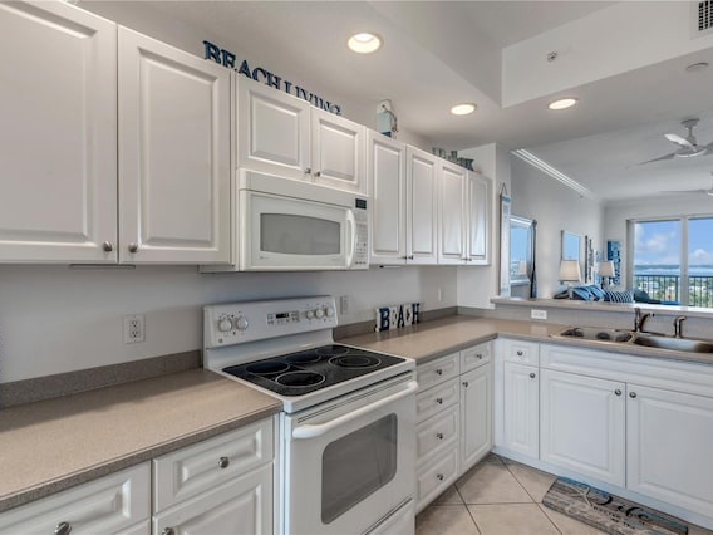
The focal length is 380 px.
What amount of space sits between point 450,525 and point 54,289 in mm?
2117

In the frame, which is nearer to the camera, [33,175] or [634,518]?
[33,175]

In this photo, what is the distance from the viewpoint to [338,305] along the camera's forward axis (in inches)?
92.9

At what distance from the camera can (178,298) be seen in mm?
1640

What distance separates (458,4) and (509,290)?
7.64 feet

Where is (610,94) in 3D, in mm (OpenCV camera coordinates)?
(1540, -1046, 2291)

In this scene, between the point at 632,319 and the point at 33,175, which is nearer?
the point at 33,175

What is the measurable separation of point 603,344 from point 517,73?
1753mm

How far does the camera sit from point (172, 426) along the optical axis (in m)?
1.10

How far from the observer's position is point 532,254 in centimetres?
452

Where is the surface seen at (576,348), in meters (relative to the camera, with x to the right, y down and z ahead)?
(1.32, 0.49, 2.27)

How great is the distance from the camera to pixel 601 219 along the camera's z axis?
7.72m

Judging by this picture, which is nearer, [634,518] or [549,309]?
[634,518]

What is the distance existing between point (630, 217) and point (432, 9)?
25.3 feet

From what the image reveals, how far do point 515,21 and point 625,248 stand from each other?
7238 millimetres

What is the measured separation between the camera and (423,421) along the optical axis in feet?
6.50

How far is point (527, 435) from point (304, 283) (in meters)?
1.77

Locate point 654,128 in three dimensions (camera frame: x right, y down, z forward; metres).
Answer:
(2.85, -1.33, 3.62)

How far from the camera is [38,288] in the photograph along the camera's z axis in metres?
1.29

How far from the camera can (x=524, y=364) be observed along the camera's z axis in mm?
2477

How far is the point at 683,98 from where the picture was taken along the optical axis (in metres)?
2.31

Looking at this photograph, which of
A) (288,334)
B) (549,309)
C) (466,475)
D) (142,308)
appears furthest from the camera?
(549,309)

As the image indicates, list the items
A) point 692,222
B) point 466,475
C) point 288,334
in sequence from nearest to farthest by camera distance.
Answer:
point 288,334 < point 466,475 < point 692,222
